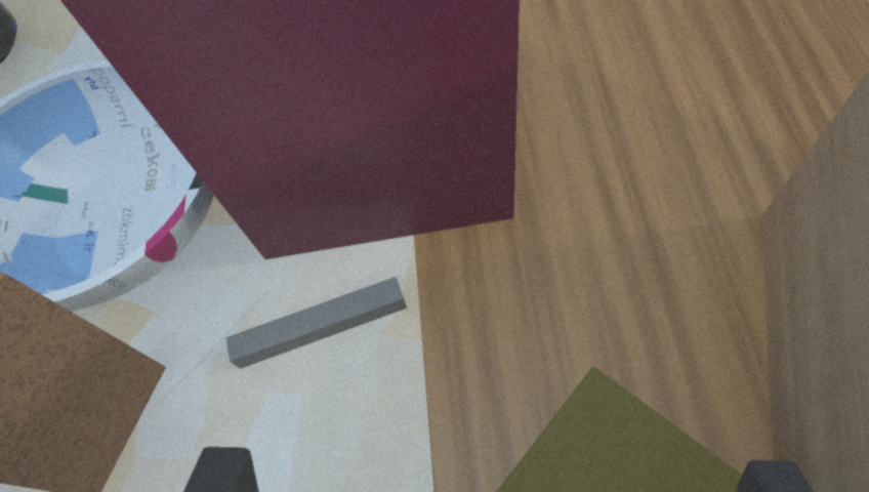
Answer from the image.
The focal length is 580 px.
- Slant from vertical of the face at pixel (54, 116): 26°
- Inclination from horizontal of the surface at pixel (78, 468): 90°
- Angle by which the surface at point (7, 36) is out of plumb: 1°
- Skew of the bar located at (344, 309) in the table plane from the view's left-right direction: 19°
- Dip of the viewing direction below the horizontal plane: 61°
